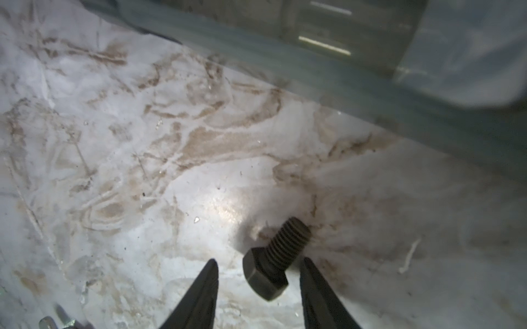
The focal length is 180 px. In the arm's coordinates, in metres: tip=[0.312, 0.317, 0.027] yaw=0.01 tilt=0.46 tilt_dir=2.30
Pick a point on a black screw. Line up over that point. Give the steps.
Black screw: at (273, 256)
Spot straight below the gripper: (260, 268)
Gap right in the picture ≈ 0.008 m
Gap up in the picture ≈ 0.011 m
Picture right, in the arm's axes = (cos(yaw), sin(yaw)) = (cos(0.01), sin(0.01)) = (1.000, 0.010)
Picture up, in the arm's axes = (-sin(yaw), cos(yaw)) = (-0.010, 1.000)
Move = gap right * picture right + gap up * picture up = 0.008 * (1.000, 0.010) + 0.011 * (-0.010, 1.000) = (0.008, 0.011) m
Target = tip + move = (0.312, 0.317) + (0.008, 0.011) = (0.320, 0.328) m
Length of the move = sqrt(0.008^2 + 0.011^2) = 0.014 m
Lined up before moving (within 0.02 m)? 0.014 < 0.02, so yes
